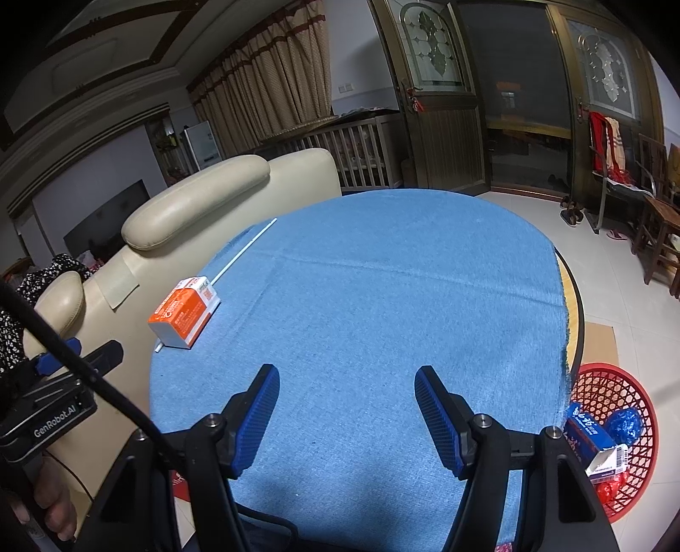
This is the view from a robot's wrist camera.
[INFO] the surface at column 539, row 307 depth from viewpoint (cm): 29.8
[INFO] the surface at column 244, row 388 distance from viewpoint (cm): 32.5
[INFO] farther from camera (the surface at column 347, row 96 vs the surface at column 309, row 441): surface at column 347, row 96
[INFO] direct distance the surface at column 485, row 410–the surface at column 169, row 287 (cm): 78.4
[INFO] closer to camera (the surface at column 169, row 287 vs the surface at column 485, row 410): surface at column 485, row 410
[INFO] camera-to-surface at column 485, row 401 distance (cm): 23.0
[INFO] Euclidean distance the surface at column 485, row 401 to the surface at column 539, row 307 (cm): 17.5
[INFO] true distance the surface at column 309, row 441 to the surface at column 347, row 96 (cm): 309.5
